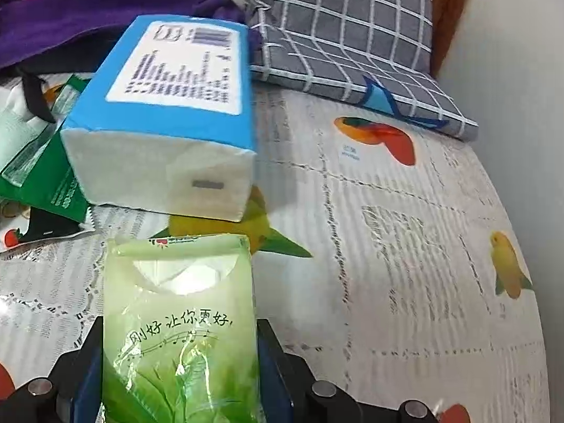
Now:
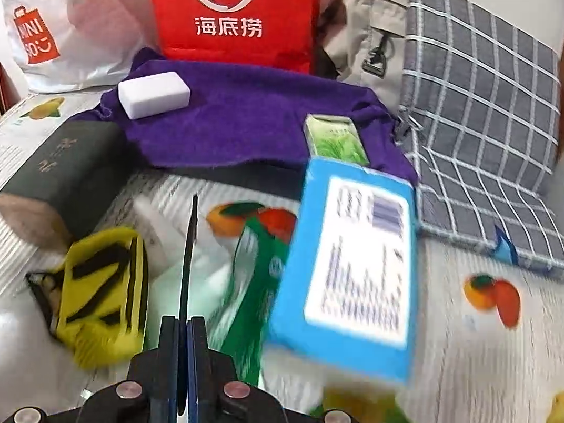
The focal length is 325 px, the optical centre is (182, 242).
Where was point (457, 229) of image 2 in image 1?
[314, 73]
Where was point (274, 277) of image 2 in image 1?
hidden
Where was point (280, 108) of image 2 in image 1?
[128, 17]
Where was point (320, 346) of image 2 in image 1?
[124, 119]
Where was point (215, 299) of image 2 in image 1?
[32, 135]
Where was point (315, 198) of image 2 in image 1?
[132, 34]
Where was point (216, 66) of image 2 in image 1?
out of view
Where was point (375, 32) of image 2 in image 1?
out of view
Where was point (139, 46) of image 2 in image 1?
out of view
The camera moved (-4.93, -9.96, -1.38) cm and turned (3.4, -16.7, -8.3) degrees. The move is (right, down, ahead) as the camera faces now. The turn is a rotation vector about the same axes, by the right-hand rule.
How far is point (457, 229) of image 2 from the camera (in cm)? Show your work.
Match in image 1: (314, 73)
Lens distortion: too large to triangulate
Estimated depth ≈ 21.4 cm
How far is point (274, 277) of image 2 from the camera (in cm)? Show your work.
Match in image 1: hidden, so can't triangulate
Estimated depth ≈ 23.1 cm
